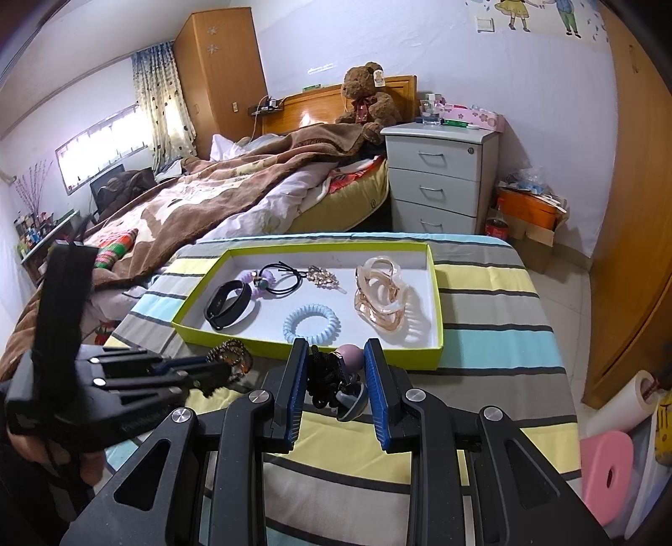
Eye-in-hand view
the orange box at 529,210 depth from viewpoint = 82.2 centimeters
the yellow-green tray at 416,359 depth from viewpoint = 19.0 centimeters
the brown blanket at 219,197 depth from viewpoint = 90.2 centimeters
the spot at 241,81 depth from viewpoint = 160.8 centimeters
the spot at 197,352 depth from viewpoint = 25.2 centimeters
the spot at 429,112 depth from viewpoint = 88.3 centimeters
